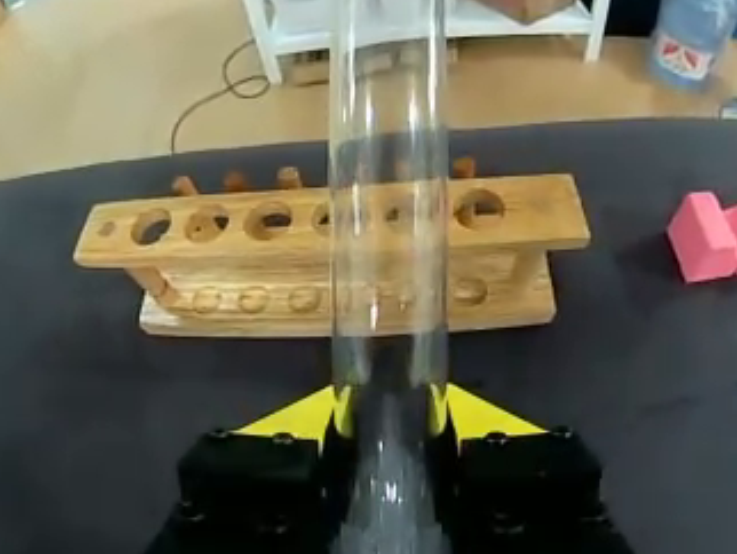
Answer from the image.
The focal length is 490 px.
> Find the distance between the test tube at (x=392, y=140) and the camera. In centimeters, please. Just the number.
9.2
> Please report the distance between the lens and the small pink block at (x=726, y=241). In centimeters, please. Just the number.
22.0
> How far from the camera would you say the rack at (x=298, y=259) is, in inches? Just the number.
7.9
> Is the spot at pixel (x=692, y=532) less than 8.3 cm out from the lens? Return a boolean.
False
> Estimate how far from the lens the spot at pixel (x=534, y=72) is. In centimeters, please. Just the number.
145.6
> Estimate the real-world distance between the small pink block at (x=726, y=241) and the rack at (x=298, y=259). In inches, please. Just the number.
9.2
